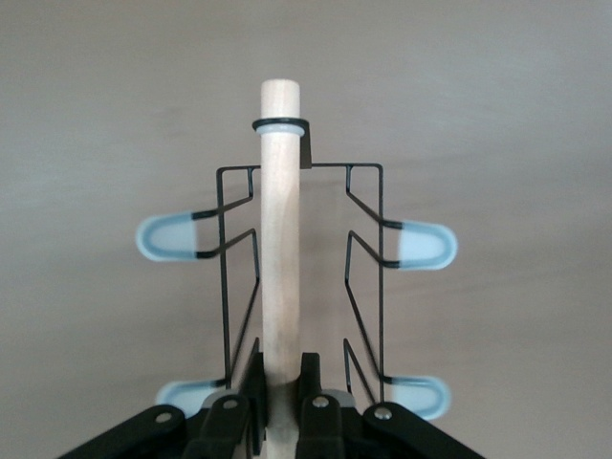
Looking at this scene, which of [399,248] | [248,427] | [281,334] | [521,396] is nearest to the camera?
[248,427]

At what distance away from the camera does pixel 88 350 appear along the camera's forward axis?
1.487ft

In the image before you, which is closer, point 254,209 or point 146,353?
point 254,209

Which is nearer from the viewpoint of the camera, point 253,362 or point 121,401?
point 253,362

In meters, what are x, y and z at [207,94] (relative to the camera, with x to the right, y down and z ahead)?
(-0.108, -0.149, 0.395)

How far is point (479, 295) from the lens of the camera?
42.4cm

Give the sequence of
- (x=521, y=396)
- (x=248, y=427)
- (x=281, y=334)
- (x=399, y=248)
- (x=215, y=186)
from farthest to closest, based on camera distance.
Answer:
1. (x=521, y=396)
2. (x=215, y=186)
3. (x=399, y=248)
4. (x=281, y=334)
5. (x=248, y=427)

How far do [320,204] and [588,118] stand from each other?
0.296 metres

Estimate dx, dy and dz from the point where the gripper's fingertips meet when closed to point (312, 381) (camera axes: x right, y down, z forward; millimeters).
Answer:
(12, -9, -30)

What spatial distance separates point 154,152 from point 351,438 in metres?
0.383

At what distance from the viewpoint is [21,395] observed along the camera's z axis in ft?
1.532

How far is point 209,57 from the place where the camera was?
389 mm

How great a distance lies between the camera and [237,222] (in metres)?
0.419

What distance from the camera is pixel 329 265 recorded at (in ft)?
1.391

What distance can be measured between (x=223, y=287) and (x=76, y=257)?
177 millimetres

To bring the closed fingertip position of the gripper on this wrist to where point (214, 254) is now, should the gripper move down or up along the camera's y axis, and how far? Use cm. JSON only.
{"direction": "up", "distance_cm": 4.0}

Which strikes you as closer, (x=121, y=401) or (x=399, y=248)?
(x=399, y=248)

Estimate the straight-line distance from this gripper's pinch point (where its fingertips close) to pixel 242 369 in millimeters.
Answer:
311

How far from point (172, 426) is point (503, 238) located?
15.84 inches

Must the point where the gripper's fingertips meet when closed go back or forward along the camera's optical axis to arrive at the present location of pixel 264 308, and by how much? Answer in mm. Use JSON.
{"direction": "back", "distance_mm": 27}

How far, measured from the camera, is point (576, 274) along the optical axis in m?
0.416

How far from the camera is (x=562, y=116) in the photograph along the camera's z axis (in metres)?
0.387

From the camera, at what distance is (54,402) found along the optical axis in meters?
0.467

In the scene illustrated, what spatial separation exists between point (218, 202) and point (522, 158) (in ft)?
1.098

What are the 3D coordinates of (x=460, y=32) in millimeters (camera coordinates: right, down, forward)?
(155, -206, 376)

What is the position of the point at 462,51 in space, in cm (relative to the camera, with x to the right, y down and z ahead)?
(15.8, -18.8, 37.9)

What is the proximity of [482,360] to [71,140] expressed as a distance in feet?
1.761
